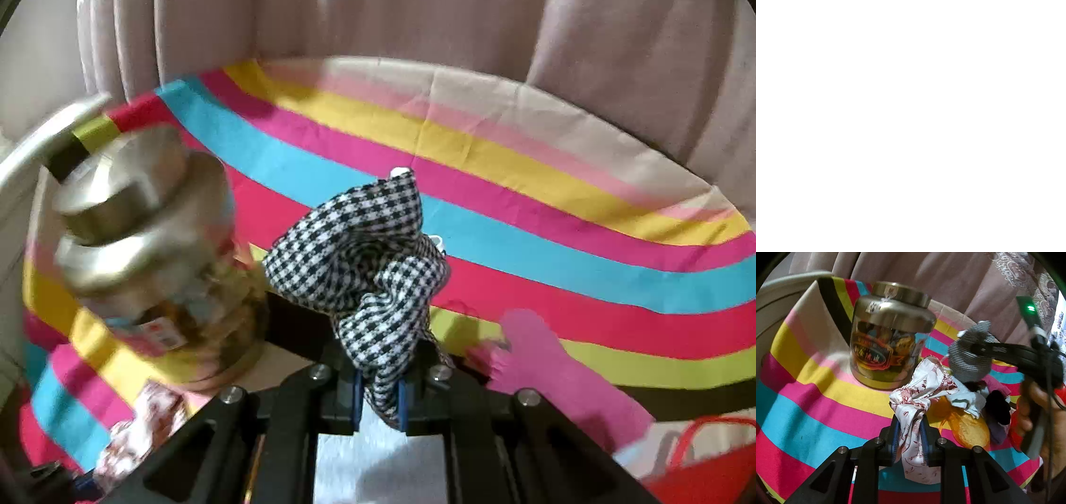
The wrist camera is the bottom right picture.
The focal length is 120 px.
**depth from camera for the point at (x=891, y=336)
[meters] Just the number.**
0.143

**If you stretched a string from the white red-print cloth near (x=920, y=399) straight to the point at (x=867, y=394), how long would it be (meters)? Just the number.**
0.111

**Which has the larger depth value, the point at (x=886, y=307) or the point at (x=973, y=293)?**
point at (x=973, y=293)

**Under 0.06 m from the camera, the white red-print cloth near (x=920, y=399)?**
No.

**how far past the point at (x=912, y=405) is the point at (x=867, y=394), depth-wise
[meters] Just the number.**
0.086

